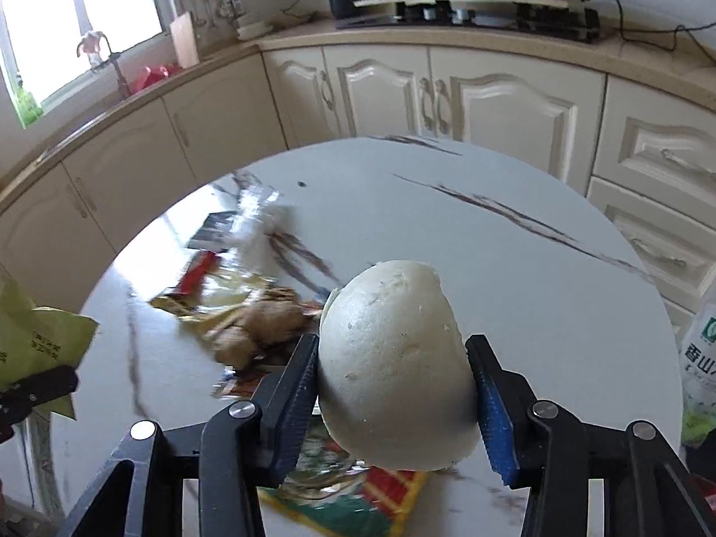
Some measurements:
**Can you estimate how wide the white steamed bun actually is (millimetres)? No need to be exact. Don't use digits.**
Forty-six millimetres.

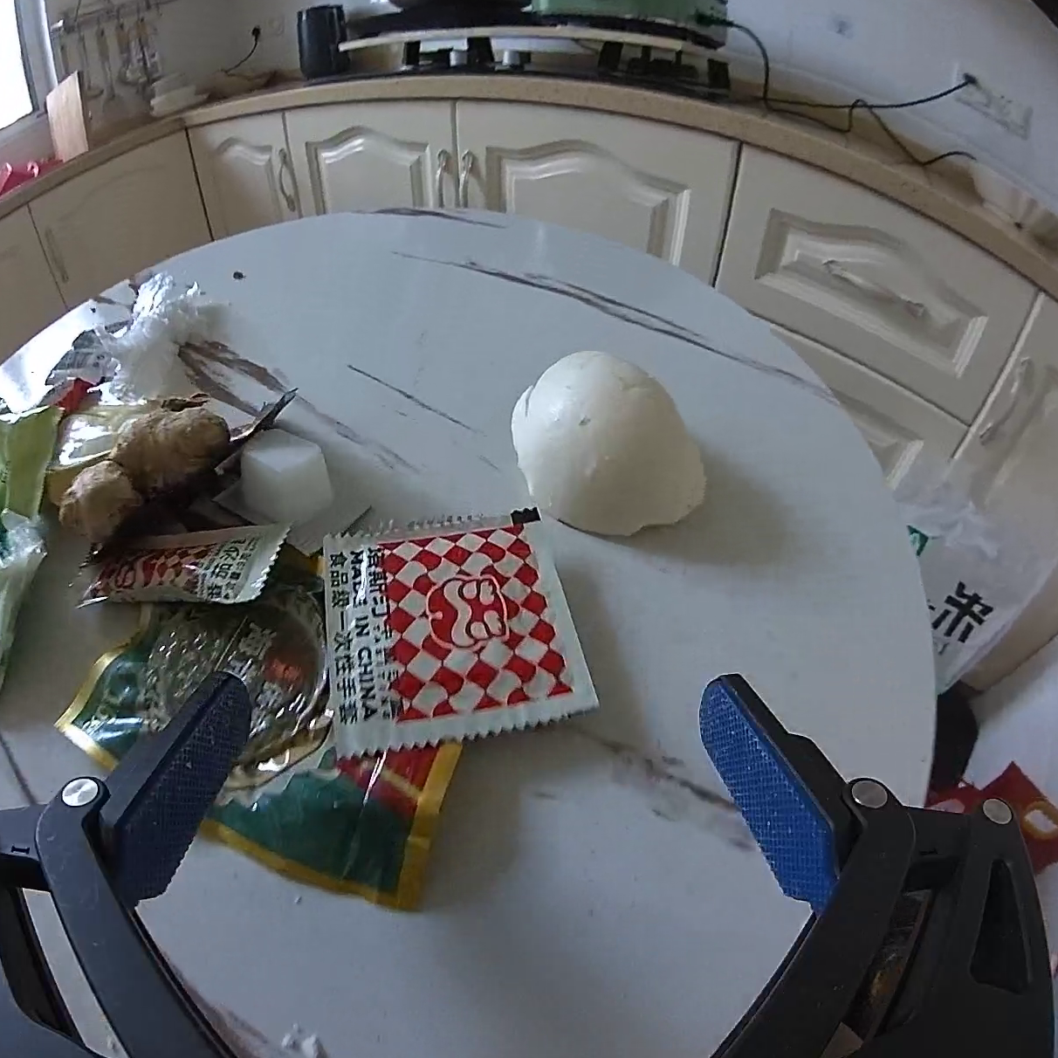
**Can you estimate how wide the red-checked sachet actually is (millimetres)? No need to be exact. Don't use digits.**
Sixty-three millimetres.

